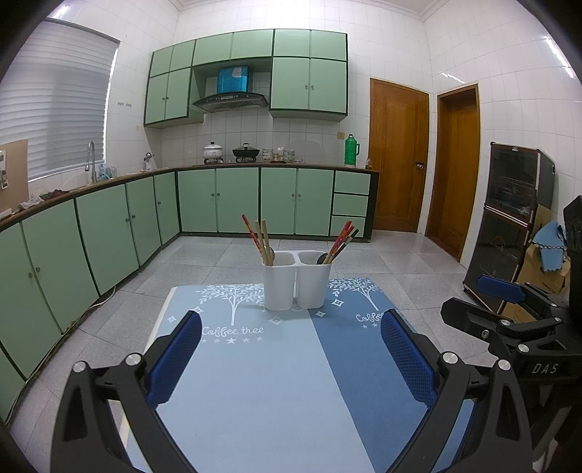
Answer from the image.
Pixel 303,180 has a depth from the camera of 83.5 in.
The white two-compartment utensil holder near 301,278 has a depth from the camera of 19.0 in.
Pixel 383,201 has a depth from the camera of 106.8 in.
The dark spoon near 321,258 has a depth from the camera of 20.3 in.
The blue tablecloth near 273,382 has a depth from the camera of 12.7 in.
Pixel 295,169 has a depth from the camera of 82.0 in.
